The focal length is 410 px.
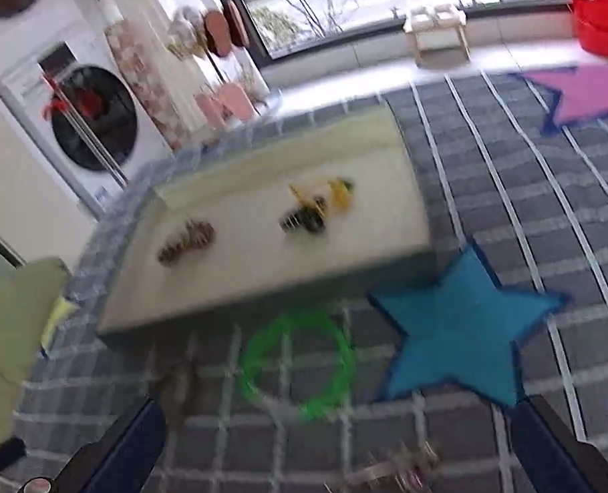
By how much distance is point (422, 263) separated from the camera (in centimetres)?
25.1

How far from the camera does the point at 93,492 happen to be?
0.216ft

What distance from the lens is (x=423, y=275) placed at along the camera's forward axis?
0.26 meters

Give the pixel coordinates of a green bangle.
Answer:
(298, 362)

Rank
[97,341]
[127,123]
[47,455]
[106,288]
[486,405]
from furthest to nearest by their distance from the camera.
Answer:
[127,123] > [106,288] > [97,341] > [47,455] > [486,405]

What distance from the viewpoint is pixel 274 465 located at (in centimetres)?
21.8

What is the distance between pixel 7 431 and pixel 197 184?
0.50 m

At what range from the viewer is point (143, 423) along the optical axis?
0.09 metres

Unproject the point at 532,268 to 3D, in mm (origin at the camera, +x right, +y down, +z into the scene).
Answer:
(148, 12, 238)

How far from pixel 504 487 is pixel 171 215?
0.42 meters

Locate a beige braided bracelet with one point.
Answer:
(186, 242)

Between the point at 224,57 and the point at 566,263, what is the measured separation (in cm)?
174.7

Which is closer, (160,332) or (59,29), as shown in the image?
(160,332)

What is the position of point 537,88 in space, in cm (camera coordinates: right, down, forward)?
(24.7, -17.8, 37.0)

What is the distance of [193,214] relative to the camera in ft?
1.44

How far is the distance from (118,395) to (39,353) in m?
0.19

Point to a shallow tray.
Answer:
(401, 149)

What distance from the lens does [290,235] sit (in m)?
0.35

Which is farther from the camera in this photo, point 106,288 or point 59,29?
point 59,29

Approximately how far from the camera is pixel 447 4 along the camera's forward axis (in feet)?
5.14
